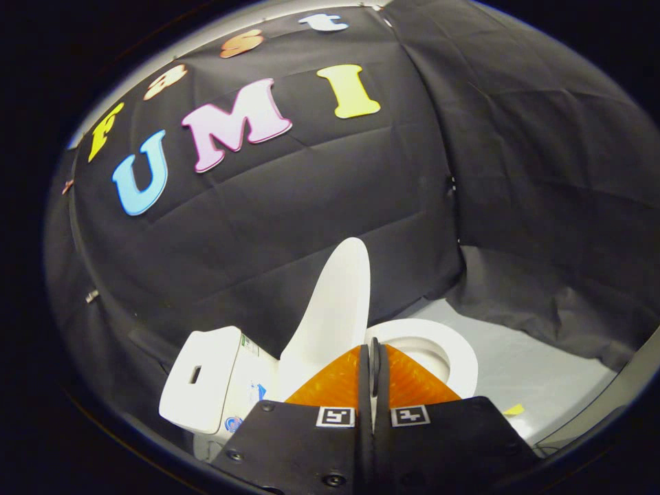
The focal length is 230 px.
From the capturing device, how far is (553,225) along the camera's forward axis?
17.53 inches

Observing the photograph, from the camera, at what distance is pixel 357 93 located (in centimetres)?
62.2

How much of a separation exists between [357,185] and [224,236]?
507 millimetres

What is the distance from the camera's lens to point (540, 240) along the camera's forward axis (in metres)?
0.52

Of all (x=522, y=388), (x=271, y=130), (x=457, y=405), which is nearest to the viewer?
(x=457, y=405)

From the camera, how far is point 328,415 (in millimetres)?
59

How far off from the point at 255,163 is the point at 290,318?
68.2 centimetres

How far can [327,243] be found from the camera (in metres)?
0.79

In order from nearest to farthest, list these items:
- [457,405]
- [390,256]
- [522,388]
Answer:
[457,405] → [522,388] → [390,256]

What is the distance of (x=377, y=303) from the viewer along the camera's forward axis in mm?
909

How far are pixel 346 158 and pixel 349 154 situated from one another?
21 mm

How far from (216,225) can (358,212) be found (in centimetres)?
50.9

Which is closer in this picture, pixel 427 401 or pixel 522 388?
pixel 427 401

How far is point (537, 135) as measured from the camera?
355mm

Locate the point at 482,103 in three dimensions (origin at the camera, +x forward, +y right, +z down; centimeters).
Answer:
(46.8, 46.6, -57.4)

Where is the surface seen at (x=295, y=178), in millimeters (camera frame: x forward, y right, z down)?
(708, -119, -259)

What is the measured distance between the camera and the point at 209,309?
0.83 metres

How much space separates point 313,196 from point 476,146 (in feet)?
2.03

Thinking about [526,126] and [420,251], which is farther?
[420,251]

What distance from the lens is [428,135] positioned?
0.70m

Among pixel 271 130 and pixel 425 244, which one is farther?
pixel 425 244

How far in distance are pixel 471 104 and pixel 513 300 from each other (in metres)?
0.89

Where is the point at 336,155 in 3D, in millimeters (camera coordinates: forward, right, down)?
(696, 10, -350)
